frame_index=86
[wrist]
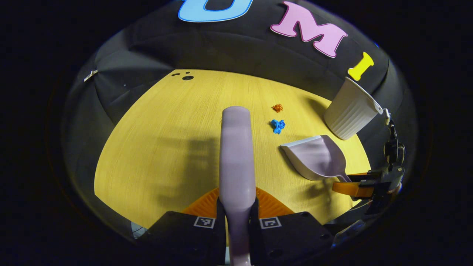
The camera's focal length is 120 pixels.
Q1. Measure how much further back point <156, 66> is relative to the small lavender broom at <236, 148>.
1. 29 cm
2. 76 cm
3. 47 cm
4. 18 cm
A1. 1

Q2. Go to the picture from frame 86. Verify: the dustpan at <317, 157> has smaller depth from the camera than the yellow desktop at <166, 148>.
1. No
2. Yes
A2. 1

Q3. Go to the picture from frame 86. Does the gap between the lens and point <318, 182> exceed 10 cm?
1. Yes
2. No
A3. 1

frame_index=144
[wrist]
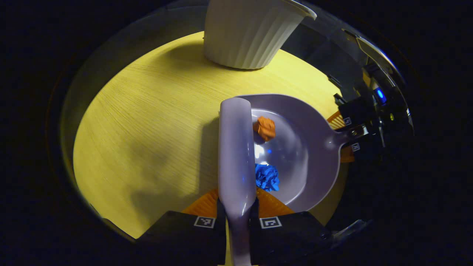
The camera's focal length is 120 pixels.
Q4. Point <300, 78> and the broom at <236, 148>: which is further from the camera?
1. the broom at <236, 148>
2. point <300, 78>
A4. 2

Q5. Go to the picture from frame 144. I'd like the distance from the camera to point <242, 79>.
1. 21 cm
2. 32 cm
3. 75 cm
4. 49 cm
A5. 1

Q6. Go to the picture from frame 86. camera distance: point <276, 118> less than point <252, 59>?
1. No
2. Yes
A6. 2

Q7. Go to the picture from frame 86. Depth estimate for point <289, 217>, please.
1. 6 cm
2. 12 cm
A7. 1

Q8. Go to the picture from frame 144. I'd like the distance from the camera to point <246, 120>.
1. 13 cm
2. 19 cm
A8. 1

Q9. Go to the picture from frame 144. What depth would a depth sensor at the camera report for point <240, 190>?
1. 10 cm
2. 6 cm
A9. 1

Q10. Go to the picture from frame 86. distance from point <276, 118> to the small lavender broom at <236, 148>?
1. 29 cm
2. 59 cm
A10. 1

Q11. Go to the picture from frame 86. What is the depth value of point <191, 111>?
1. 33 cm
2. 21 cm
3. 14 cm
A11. 1

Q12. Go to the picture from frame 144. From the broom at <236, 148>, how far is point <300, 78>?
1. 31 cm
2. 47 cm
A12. 1

